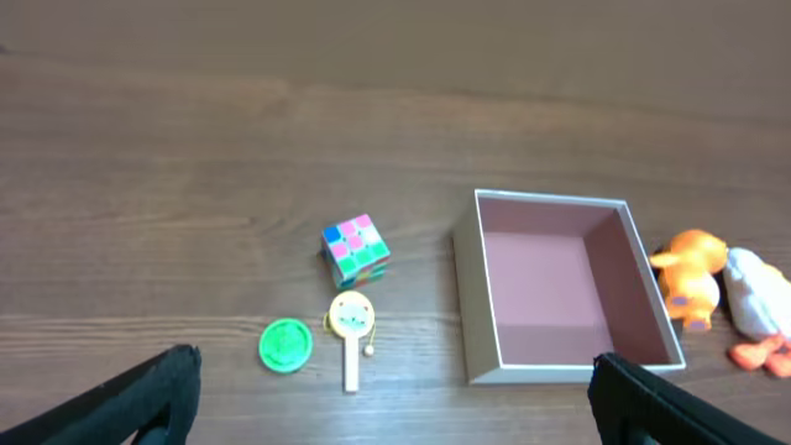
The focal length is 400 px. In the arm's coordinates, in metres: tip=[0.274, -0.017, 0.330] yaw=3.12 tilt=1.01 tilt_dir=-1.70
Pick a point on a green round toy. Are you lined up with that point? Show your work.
Green round toy: at (287, 339)
Spot straight below the gripper: (331, 439)
Error right in the image ≈ -0.053 m
Error up in the image ≈ 0.088 m
Image right, in the arm's axes = (cos(yaw), sin(yaw)) = (cos(3.12), sin(3.12)) = (-1.000, 0.022)
Image up, in the arm's axes = (-sin(yaw), cos(yaw)) = (-0.022, -1.000)
Move = error right × image right + error up × image up = -0.053 × (-1.000, 0.022) + 0.088 × (-0.022, -1.000) = (0.051, -0.089) m
Goal = tip + move = (0.274, -0.017) + (0.051, -0.089) = (0.325, -0.106) m
Distance to move = √(0.051² + (-0.089)²) = 0.103 m
Lined up (within 0.02 m)? 0.103 ≥ 0.02, so no
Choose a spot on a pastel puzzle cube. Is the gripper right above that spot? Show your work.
Pastel puzzle cube: at (355, 252)
Spot straight below the gripper: (331, 439)
Error right in the image ≈ 0.007 m
Error up in the image ≈ 0.173 m
Image right, in the arm's axes = (cos(yaw), sin(yaw)) = (cos(3.12), sin(3.12)) = (-1.000, 0.022)
Image up, in the arm's axes = (-sin(yaw), cos(yaw)) = (-0.022, -1.000)
Move = error right × image right + error up × image up = 0.007 × (-1.000, 0.022) + 0.173 × (-0.022, -1.000) = (-0.011, -0.173) m
Goal = tip + move = (0.274, -0.017) + (-0.011, -0.173) = (0.263, -0.190) m
Distance to move = √((-0.011)² + (-0.173)²) = 0.173 m
Lined up (within 0.02 m)? 0.173 ≥ 0.02, so no
